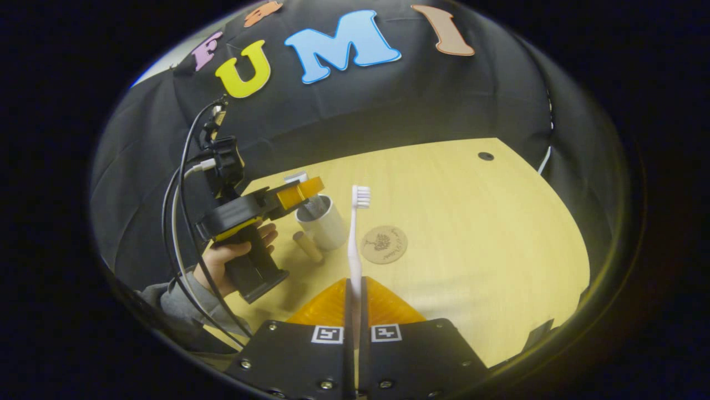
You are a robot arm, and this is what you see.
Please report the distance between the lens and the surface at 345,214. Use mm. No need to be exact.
approx. 433mm

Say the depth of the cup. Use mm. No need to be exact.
approx. 314mm

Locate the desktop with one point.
471,223

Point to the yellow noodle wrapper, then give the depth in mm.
This photo doesn't show any yellow noodle wrapper.

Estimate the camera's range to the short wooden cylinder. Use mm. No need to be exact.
approx. 281mm

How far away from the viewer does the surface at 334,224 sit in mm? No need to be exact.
approx. 324mm

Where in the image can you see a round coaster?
384,244

